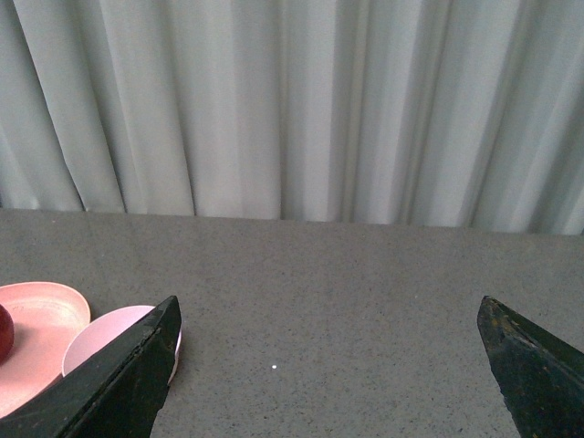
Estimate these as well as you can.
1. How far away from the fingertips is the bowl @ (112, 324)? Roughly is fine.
around 41 cm
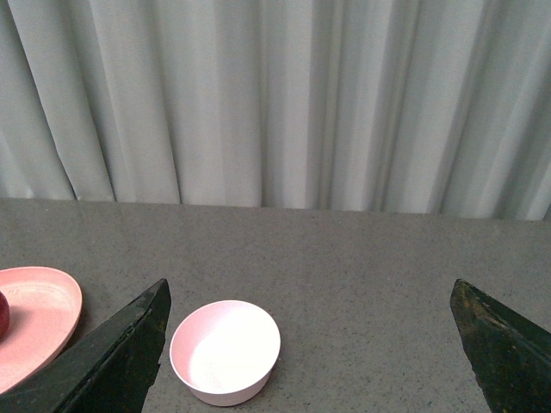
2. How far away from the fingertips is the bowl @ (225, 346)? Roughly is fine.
around 36 cm
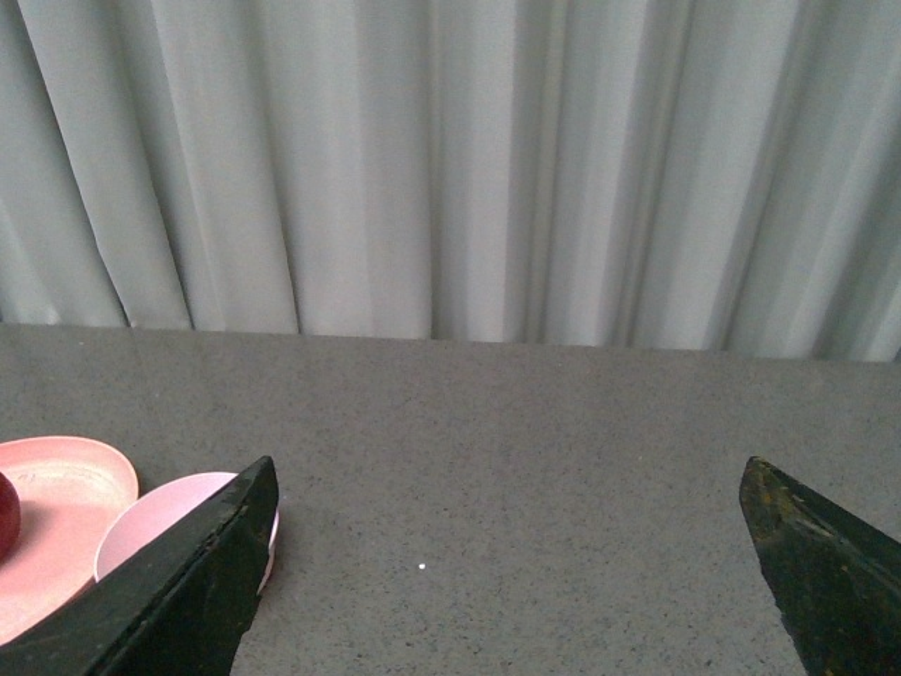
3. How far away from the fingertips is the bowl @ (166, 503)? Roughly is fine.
around 41 cm
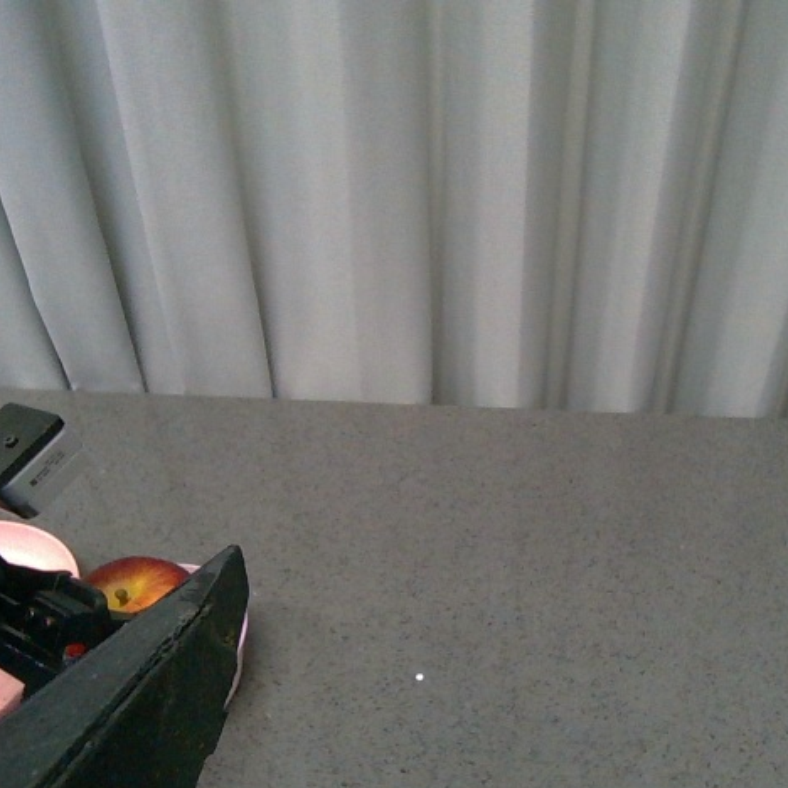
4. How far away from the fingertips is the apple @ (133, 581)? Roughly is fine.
around 35 cm
